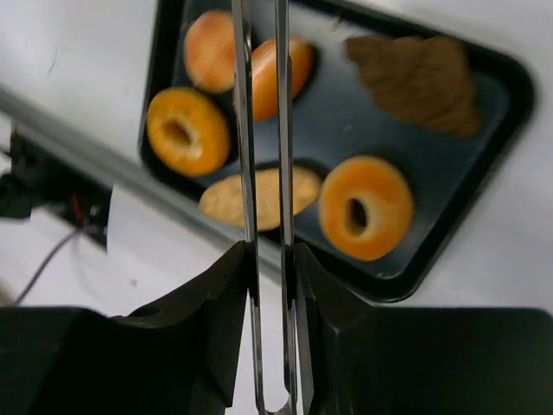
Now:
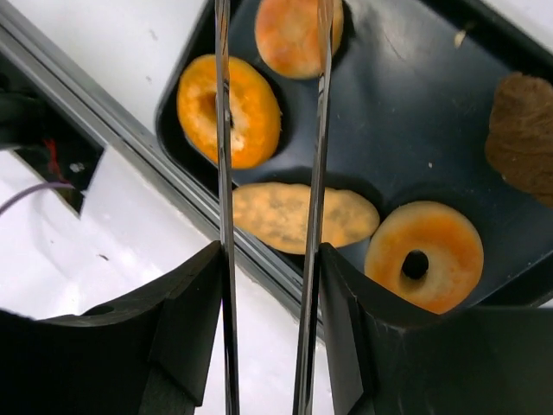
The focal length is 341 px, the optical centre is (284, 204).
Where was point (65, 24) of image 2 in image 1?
[64, 102]
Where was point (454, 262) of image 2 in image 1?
[381, 198]
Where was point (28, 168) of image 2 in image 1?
[61, 221]
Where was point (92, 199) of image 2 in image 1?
[112, 233]
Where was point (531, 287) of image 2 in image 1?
[459, 205]
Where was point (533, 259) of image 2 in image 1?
[456, 182]
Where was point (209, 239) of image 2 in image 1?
[205, 241]
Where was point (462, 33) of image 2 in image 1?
[337, 18]
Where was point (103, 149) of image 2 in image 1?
[111, 189]
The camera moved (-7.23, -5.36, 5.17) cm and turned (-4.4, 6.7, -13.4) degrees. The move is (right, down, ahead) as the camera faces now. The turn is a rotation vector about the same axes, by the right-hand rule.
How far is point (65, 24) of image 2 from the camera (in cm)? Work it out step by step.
In image 1: (64, 102)
Lens distortion: small
With the camera's turn undone = (64, 102) rotated by (4.4, -6.7, 13.4) degrees = (32, 3)
Disparity in x = 32 - 65 = -33 px
Pixels from centre = 32 - 284 = -252 px
Depth = (focal length * move right - pixels from centre * move ahead) / disparity = (341 * (-7.23) - (-252) * 5.17) / (-33) = (-2465.43 - (-1302.84)) / (-33) = -1162.59 / (-33) = 35.2 cm
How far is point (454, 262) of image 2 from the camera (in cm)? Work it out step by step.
In image 1: (381, 198)
Lens distortion: small
With the camera's turn undone = (381, 198) rotated by (4.4, -6.7, 13.4) degrees = (341, 190)
Disparity in x = 341 - 454 = -113 px
Pixels from centre = 341 - 284 = 57 px
Depth = (focal length * move right - pixels from centre * move ahead) / disparity = (341 * (-7.23) - 57 * 5.17) / (-113) = (-2465.43 - 294.69) / (-113) = -2760.12 / (-113) = 24.4 cm
